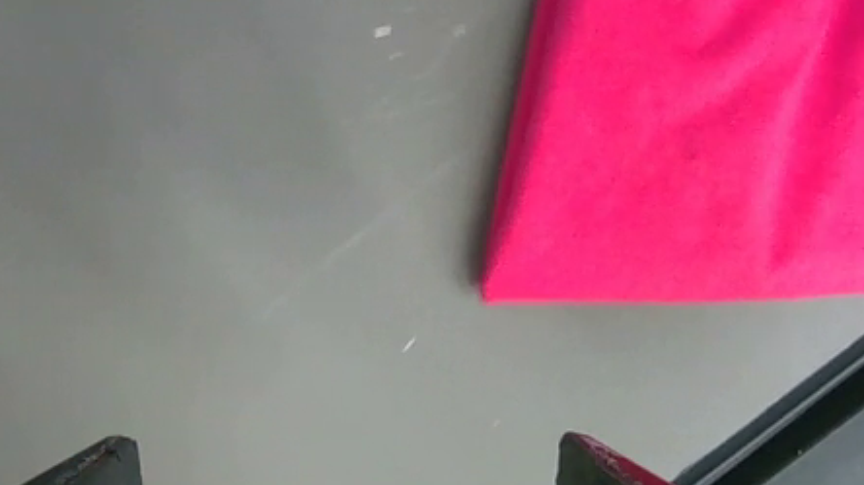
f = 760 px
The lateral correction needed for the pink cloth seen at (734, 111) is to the right.
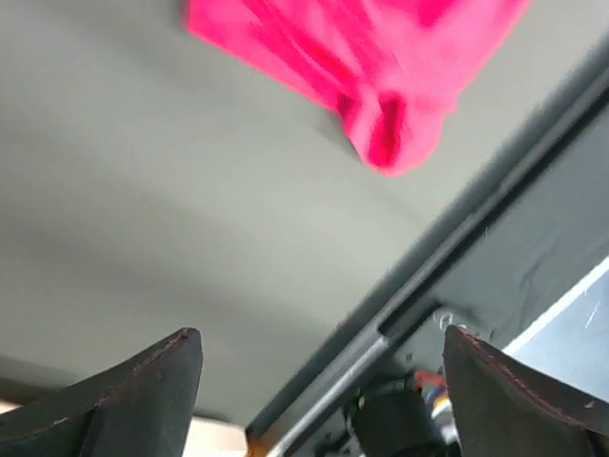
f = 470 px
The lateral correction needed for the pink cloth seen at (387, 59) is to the right.
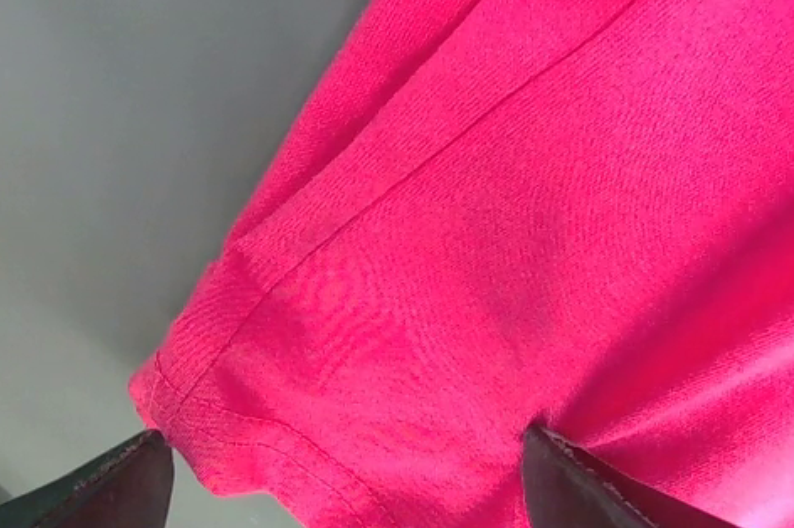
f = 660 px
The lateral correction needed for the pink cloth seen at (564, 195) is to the right.
